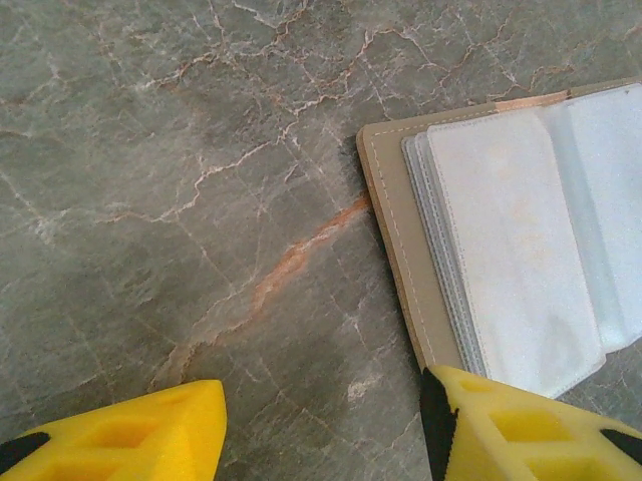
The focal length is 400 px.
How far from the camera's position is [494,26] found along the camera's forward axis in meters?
0.147

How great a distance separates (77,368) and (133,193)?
0.133 ft

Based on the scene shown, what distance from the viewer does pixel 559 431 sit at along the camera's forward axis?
0.210ft

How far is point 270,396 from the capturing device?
102mm

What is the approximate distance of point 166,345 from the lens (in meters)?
0.093

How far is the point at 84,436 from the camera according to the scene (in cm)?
6.6

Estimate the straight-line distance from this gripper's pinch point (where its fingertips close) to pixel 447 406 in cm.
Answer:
3.1

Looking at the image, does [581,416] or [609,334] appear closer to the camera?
[581,416]

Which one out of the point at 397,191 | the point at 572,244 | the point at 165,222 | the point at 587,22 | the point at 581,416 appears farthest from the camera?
the point at 587,22

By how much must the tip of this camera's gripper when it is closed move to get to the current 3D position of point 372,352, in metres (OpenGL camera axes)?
(0.015, 0.002, -0.021)

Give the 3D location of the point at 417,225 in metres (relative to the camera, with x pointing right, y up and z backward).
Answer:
(0.030, 0.005, -0.117)

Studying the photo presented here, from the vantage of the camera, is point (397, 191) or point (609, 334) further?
point (609, 334)

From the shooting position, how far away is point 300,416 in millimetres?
105

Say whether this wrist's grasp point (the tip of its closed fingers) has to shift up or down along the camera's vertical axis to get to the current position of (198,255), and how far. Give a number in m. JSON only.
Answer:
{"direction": "up", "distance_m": 0.031}

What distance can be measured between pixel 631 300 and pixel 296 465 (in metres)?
0.138

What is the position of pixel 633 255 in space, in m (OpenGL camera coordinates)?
(0.123, -0.005, -0.152)

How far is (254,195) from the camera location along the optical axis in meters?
0.104

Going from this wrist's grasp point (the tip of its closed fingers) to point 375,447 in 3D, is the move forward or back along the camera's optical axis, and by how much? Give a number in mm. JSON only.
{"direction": "forward", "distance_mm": 19}

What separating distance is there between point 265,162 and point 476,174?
0.211 feet

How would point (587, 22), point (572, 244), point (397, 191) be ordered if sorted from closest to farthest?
point (397, 191) → point (572, 244) → point (587, 22)

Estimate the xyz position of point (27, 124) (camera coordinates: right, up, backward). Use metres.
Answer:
(-0.063, 0.025, -0.085)

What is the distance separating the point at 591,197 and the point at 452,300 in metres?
0.074

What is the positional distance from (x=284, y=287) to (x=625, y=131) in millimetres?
151

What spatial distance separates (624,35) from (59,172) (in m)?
0.236

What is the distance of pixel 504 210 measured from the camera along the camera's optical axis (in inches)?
4.88

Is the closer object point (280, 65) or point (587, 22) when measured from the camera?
point (280, 65)

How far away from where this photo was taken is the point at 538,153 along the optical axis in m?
0.131
